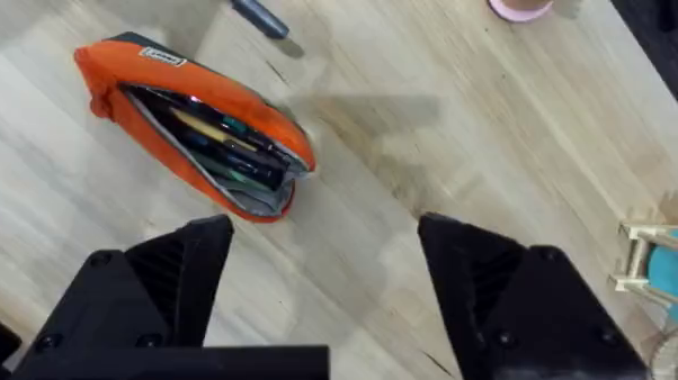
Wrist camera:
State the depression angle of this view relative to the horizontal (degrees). 76
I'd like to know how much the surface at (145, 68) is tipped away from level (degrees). 63
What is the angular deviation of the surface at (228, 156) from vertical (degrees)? 76
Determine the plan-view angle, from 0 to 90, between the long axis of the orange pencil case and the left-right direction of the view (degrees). 34
